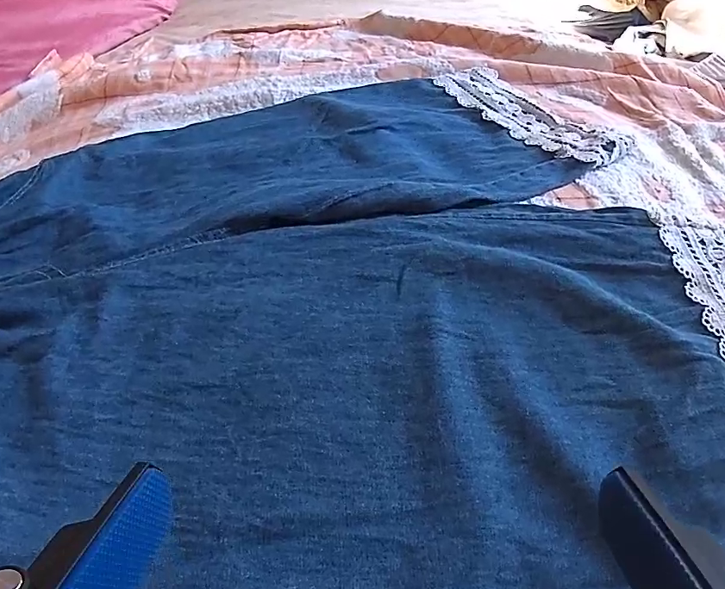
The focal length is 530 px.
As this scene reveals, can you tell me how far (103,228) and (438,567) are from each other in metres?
0.242

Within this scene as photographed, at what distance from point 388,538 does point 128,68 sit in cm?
57.6

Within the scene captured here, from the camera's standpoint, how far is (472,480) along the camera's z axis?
0.163m

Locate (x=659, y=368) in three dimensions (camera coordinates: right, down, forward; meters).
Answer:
(0.120, 0.029, 0.188)

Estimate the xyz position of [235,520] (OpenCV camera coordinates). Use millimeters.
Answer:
(-42, 73, 158)

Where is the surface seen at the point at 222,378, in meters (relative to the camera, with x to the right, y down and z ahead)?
(-0.053, 0.031, 0.193)

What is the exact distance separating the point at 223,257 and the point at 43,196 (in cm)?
16.7

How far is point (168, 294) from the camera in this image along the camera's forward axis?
0.222 metres

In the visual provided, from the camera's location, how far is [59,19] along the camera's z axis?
70.5 cm

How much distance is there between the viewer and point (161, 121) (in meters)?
0.425

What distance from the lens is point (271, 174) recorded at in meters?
0.320

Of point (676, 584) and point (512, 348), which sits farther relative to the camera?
point (512, 348)

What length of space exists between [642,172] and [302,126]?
9.60 inches

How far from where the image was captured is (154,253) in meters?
0.249

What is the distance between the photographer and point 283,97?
0.429 m

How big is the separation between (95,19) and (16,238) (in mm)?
758

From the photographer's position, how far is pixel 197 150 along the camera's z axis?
34.5 cm

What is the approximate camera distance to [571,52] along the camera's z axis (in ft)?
1.708

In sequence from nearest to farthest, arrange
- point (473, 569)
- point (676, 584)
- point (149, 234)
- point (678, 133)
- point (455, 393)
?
point (676, 584), point (473, 569), point (455, 393), point (149, 234), point (678, 133)

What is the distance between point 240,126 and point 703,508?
1.249 feet

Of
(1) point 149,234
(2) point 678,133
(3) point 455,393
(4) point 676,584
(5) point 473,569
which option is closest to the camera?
(4) point 676,584

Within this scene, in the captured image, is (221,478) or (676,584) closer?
(676,584)
